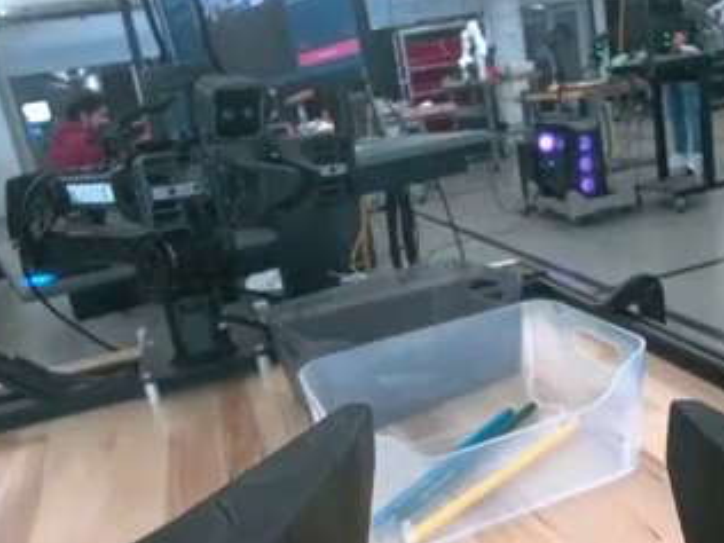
Q1. Estimate, in the real 3D scene, the distance from point <484, 280> to the yellow pencil located at <498, 477>. (Unit: centimetres) Number only.
A1. 33

Q2. Compute the depth of point <557, 85> in camera coordinates. (Unit: centimetres) Number only.
A2. 504

Q3. Compared with point <484, 280>, is the yellow pencil located at <498, 477> farther from the camera?
A3. No

Q4. Estimate the camera's range to point <534, 461>. (Unit: centimetres) Number only.
A4. 42

Q5. is point <514, 147> more distant from the lens than point <686, 218>
A5. Yes

Q6. Camera distance of point <408, 8> (centimetres)? Number only.
A6. 515

Q7. Estimate the distance that separates point <408, 8> and point <567, 193>. (Unit: centimetres) Number only.
A7. 168

